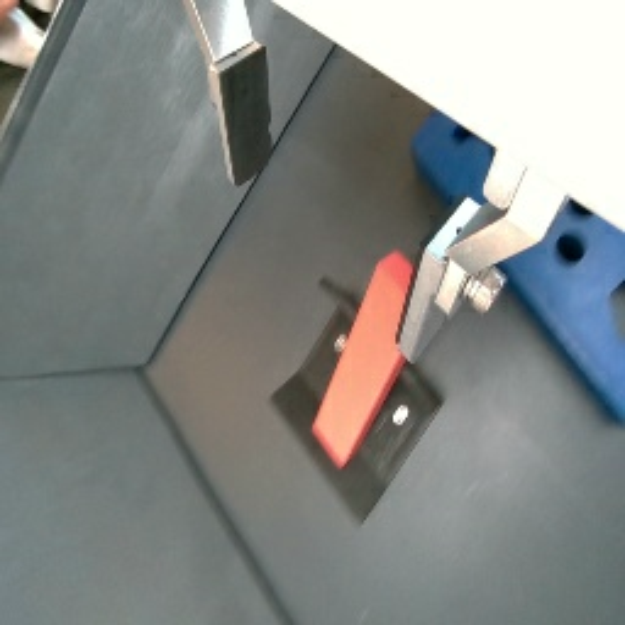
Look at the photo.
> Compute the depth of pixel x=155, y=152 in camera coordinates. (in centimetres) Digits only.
40.6
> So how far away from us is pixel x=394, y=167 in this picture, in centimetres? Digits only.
38.0
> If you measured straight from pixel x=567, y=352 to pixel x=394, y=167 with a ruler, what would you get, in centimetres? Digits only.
19.7
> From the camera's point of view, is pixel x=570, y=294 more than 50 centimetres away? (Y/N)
N
